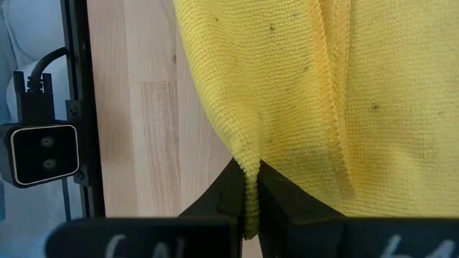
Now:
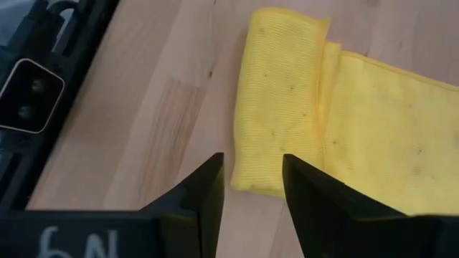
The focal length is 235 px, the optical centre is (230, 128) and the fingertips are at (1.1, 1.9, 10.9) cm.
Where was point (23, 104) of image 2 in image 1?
[43, 160]
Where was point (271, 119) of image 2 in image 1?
[252, 92]
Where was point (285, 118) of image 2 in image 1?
[273, 85]
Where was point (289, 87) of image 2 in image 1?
[267, 29]
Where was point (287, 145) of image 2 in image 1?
[281, 134]
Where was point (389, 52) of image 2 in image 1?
out of view
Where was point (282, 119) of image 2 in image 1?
[270, 88]
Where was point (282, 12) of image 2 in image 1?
out of view
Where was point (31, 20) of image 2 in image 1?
[18, 93]
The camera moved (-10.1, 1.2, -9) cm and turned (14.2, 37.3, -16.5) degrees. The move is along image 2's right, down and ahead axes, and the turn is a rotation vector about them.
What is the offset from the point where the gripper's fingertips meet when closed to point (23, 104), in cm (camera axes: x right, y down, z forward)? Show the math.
Match in image 1: (43, 160)
Lens distortion: small
With the camera's turn undone = (43, 160) rotated by (-14.2, -37.3, 16.5) degrees = (-813, 122)
Parallax in x = -813 − 23 = -836 px
Pixels from centre = -813 − 230 = -1043 px
Depth = (focal length × move right − pixels from centre × move ahead) / parallax = (235 × (-10.1) − (-1043) × (-9)) / (-836) = (-2373.5 − 9387) / (-836) = -11760.5 / (-836) = 14.1 cm
Right of the camera ≈ -12.6 cm
Down from the camera ≈ -1.5 cm
Offset = (right, down, depth) − fingertips = (-12.6, -1.5, 14.1) − (1.1, 1.9, 10.9) = (-13.7, -3.4, 3.2) cm
Is that point where the fingertips would close? no
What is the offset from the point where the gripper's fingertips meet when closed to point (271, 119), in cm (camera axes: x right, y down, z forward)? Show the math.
Match in image 1: (252, 92)
Lens distortion: small
With the camera's turn undone = (252, 92) rotated by (-14.2, -37.3, 16.5) degrees = (88, 135)
Parallax in x = 88 − 271 = -183 px
Pixels from centre = 88 − 230 = -142 px
Depth = (focal length × move right − pixels from centre × move ahead) / parallax = (235 × (-10.1) − (-142) × (-9)) / (-183) = (-2373.5 − 1278) / (-183) = -3651.5 / (-183) = 20.0 cm
Right of the camera = (x − centre x) × depth / focal length = (271 − 230) × 20.0 / 235 = 3.5 cm
Down from the camera = (y − centre y) × depth / focal length = (119 − 128) × 20.0 / 235 = -0.8 cm
Offset = (right, down, depth) − fingertips = (3.5, -0.8, 20.0) − (1.1, 1.9, 10.9) = (2.4, -2.7, 9.1) cm
Is that point where the fingertips would close? no
